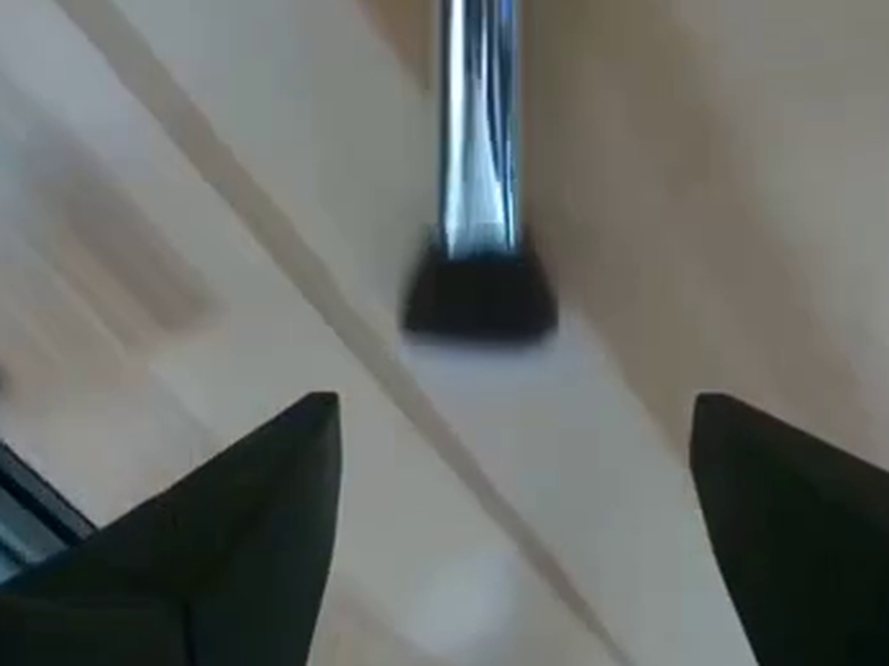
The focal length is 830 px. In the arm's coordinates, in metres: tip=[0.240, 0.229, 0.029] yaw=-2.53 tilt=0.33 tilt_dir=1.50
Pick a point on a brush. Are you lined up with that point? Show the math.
Brush: pixel (475, 293)
Spot straight below the gripper: (549, 255)
Offset right in the picture ≈ -0.012 m
Offset up in the picture ≈ -0.009 m
Picture right, in the arm's axes = (cos(yaw), sin(yaw)) = (cos(-2.53), sin(-2.53)) = (-0.819, -0.574)
Picture up, in the arm's axes = (-sin(yaw), cos(yaw)) = (0.574, -0.819)
Move = offset right × picture right + offset up × picture up = -0.012 × (-0.819, -0.574) + (-0.009) × (0.574, -0.819) = (0.005, 0.014) m
New position = tip + move = (0.240, 0.229) + (0.005, 0.014) = (0.245, 0.243) m
Length of the move = √(0.005² + 0.014²) = 0.015 m
Lined up (within 0.02 m)? 0.015 < 0.02, so yes
